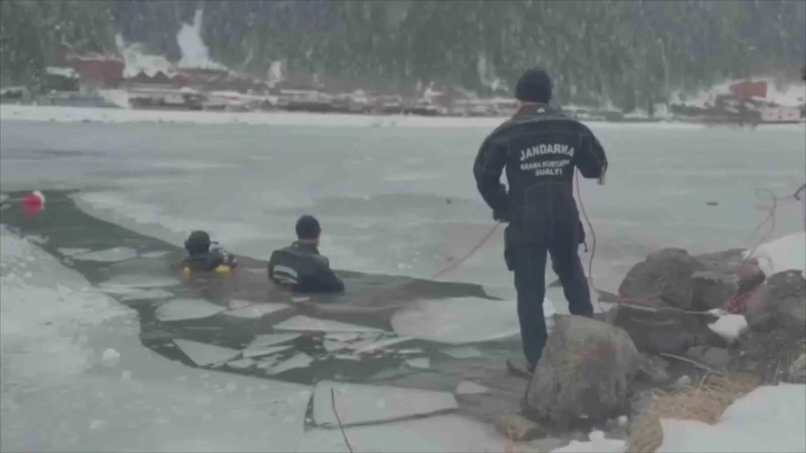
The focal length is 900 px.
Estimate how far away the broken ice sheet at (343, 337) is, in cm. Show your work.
Opposite edges: (324, 335), (361, 335)
Actual size ≈ 18.7 cm
Size in the image = 361 - 324 = 37 px
Depth = focal length · actual size / size in the image = 900 · 18.7 / 37 = 454.9 cm
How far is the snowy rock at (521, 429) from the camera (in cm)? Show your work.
Opposite edges: (500, 416), (543, 437)
Actual size ≈ 16.8 cm
Size in the image = √((543 - 500)² + (437 - 416)²) = 48 px
Depth = focal length · actual size / size in the image = 900 · 16.8 / 48 = 315.0 cm
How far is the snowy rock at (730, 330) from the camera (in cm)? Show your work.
Opposite edges: (718, 336), (741, 314)
Actual size ≈ 15.1 cm
Size in the image = √((741 - 718)² + (336 - 314)²) = 32 px
Depth = focal length · actual size / size in the image = 900 · 15.1 / 32 = 424.7 cm
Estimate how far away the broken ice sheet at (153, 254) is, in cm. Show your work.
Opposite edges: (140, 254), (171, 252)
Actual size ≈ 24.7 cm
Size in the image = √((171 - 140)² + (254 - 252)²) = 31 px
Depth = focal length · actual size / size in the image = 900 · 24.7 / 31 = 717.1 cm
